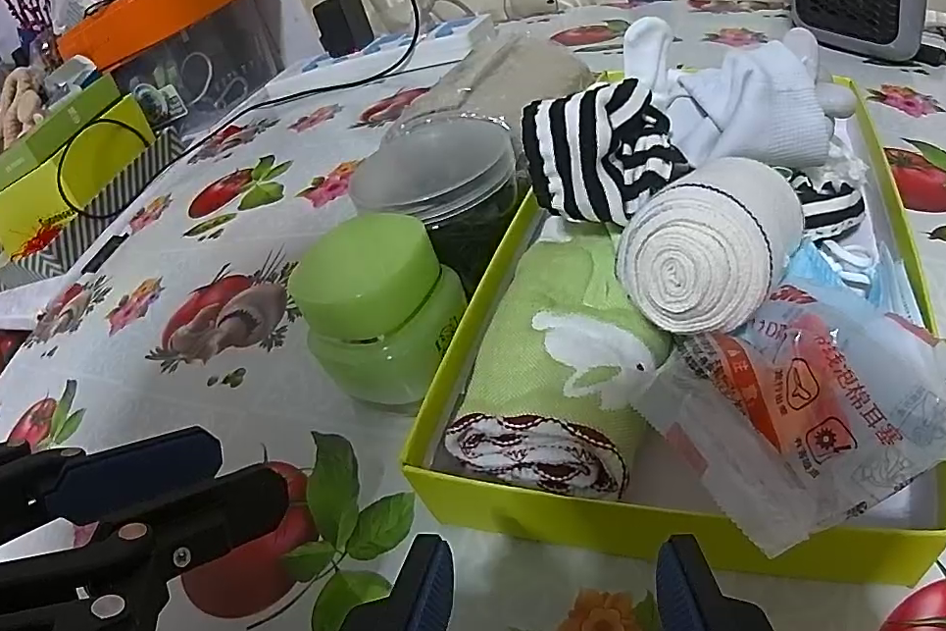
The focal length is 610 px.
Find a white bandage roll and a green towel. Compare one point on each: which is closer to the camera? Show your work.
White bandage roll: at (708, 244), depth ≈ 14.7 cm
Green towel: at (566, 355), depth ≈ 17.8 cm
Depths: 14.7 < 17.8
Closer: white bandage roll
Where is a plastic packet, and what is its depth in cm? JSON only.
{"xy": [811, 412], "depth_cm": 14.2}
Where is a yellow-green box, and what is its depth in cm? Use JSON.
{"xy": [844, 554], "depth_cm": 13.8}
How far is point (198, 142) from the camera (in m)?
0.56
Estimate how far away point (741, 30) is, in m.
0.44
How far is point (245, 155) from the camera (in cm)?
46.7
